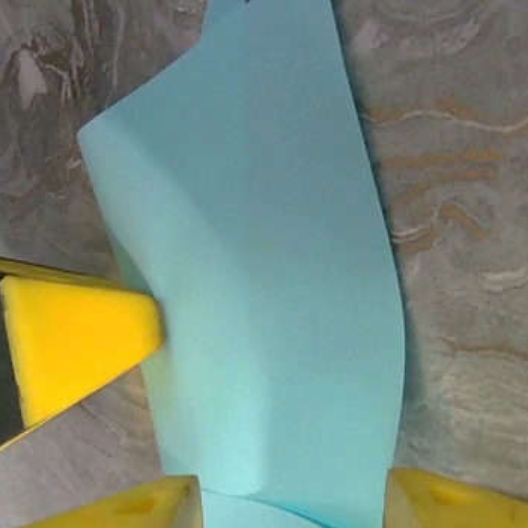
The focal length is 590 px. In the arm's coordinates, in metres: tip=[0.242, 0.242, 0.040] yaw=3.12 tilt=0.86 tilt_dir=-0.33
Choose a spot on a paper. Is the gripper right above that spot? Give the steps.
Paper: at (230, 170)
Where the gripper would land: (390, 447)
Gap right in the image ≈ -0.041 m
Gap up in the image ≈ 0.051 m
Image right, in the arm's axes = (cos(yaw), sin(yaw)) = (cos(3.12), sin(3.12)) = (-1.000, 0.022)
Image up, in the arm's axes = (-sin(yaw), cos(yaw)) = (-0.022, -1.000)
Move = gap right * image right + gap up * image up = -0.041 * (-1.000, 0.022) + 0.051 * (-0.022, -1.000) = (0.040, -0.052) m
Target = tip + move = (0.242, 0.242) + (0.040, -0.052) = (0.282, 0.190) m
Length of the move = sqrt(0.040^2 + (-0.052)^2) = 0.066 m
Lined up (within 0.02 m)? 0.066 >= 0.02, so no
